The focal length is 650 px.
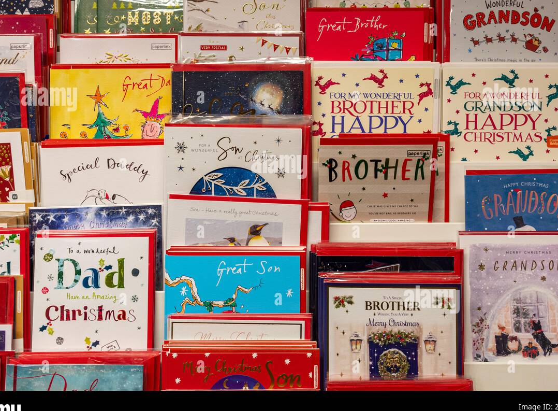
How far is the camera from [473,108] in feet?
8.07

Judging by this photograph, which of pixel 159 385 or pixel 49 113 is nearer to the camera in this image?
pixel 159 385

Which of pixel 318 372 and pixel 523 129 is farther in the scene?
pixel 523 129

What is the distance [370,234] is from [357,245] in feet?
0.41

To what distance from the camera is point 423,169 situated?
2331 mm

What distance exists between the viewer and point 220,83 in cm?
244

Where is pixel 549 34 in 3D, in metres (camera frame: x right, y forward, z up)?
(1.08, 2.57, 0.68)

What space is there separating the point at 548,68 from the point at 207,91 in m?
1.31

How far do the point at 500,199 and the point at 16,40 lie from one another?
194 cm

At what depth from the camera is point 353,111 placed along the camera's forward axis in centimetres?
247

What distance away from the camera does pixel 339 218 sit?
2.35 m

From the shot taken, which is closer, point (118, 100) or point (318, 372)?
point (318, 372)

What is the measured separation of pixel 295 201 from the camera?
2.27 meters

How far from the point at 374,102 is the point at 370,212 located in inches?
17.4

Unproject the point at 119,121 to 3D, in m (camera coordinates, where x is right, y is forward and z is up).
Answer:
(-0.62, 2.50, 0.33)

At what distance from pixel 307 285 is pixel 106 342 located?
0.71 metres

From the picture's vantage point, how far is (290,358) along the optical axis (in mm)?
2032

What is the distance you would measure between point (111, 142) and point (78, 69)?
0.36 m

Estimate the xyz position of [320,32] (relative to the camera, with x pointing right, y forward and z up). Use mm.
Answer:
(165, 2567, 690)

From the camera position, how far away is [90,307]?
2.23 meters

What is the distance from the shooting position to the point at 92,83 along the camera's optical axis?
2522 millimetres
